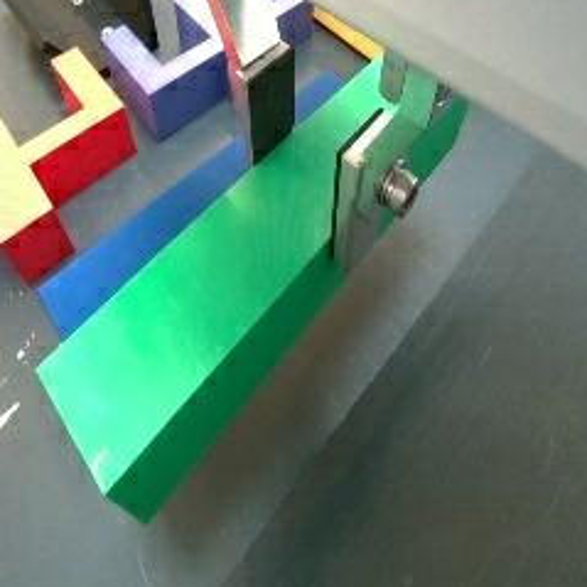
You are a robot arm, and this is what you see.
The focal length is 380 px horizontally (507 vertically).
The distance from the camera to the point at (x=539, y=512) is 10.8 cm.
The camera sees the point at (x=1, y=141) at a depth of 22.5 cm.
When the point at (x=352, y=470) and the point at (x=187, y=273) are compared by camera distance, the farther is the point at (x=352, y=470).
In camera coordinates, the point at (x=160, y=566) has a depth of 16.5 cm.
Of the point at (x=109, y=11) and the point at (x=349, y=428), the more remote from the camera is the point at (x=109, y=11).
